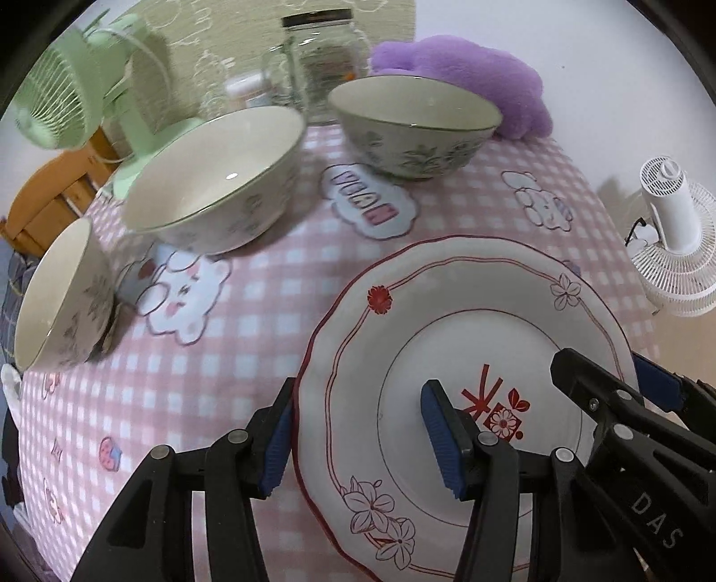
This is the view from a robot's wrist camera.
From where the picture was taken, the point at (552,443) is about 11 centimetres away.
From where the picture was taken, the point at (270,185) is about 12 centimetres away.
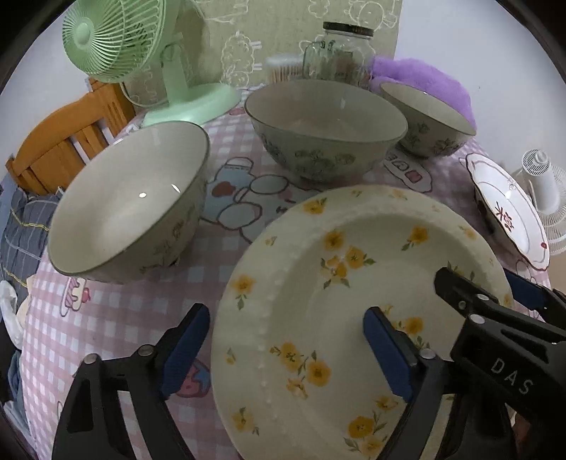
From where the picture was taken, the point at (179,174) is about 13 centimetres away.
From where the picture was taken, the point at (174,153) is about 12 centimetres away.
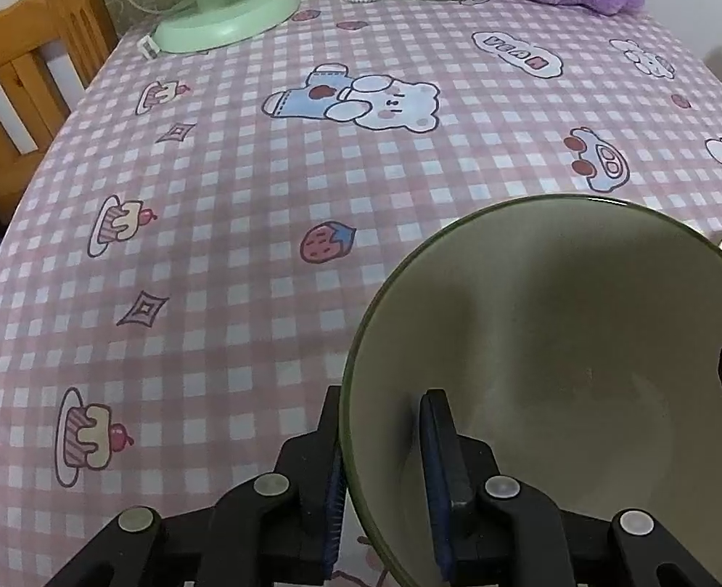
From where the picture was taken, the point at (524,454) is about 14 centimetres away.
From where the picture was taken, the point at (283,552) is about 7 centimetres away.
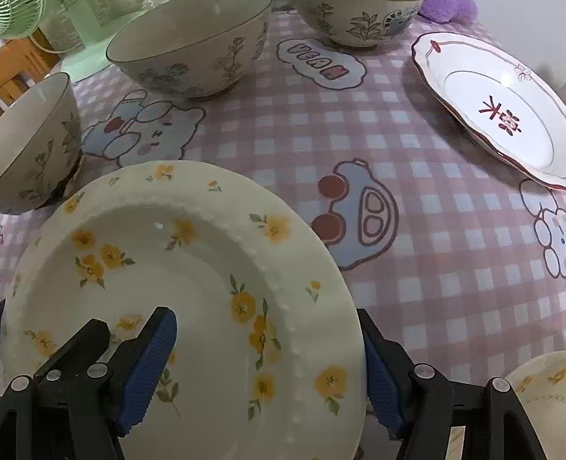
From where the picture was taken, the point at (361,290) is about 13 centimetres away.
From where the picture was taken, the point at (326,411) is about 8 centimetres away.
